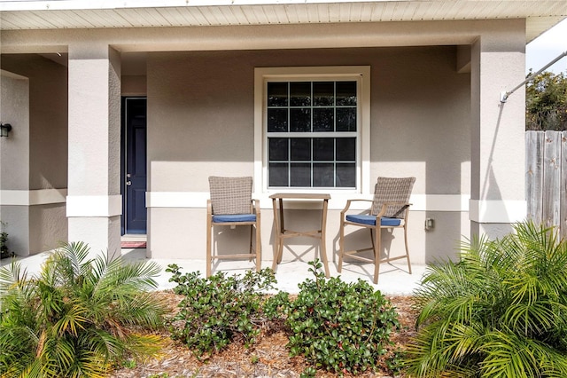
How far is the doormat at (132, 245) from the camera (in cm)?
568.8
